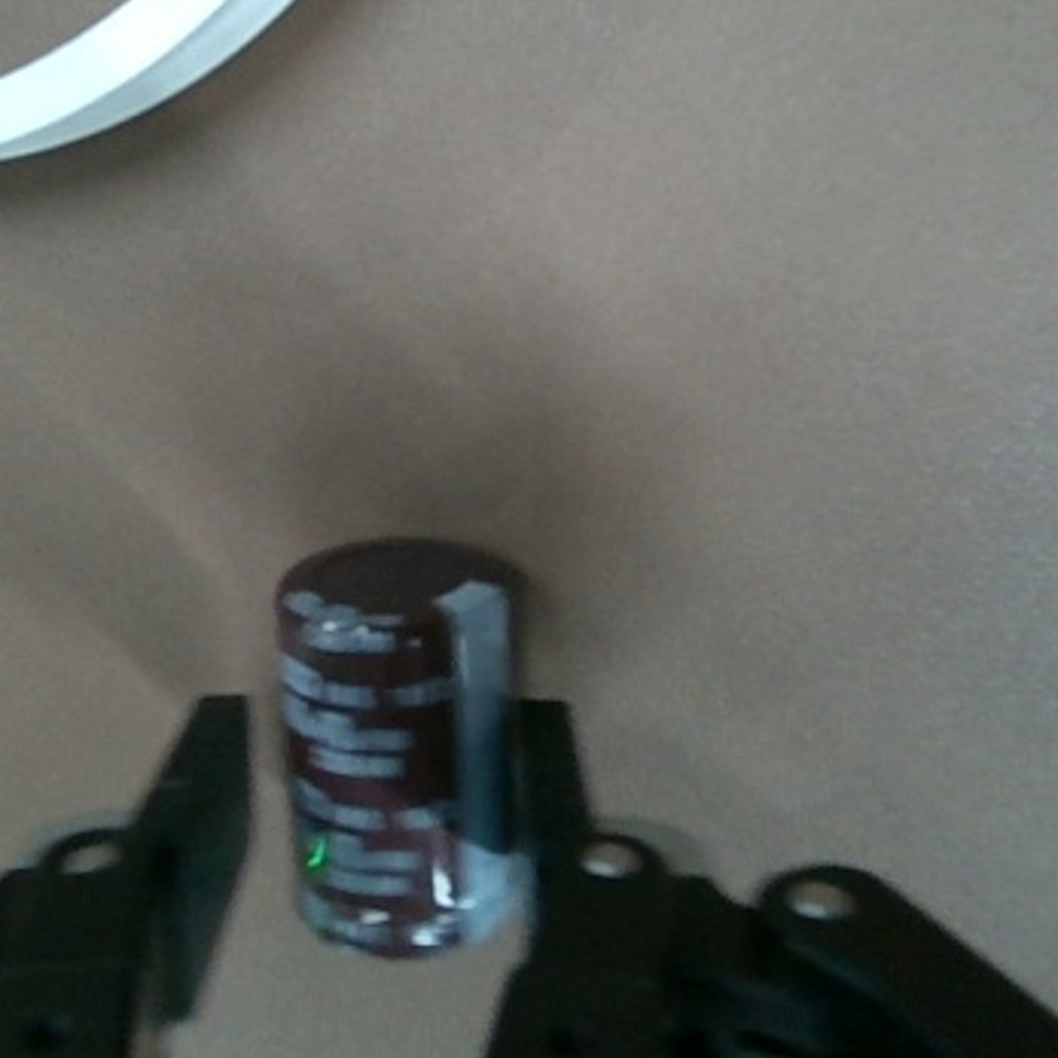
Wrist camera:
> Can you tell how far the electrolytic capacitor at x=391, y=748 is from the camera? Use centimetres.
14.4 centimetres
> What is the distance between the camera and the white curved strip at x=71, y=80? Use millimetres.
136 millimetres
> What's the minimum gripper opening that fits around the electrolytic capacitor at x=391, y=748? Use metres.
0.029 metres
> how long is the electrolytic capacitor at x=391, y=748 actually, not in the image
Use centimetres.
5.2 centimetres
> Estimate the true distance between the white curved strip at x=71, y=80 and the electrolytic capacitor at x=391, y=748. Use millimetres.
88 millimetres
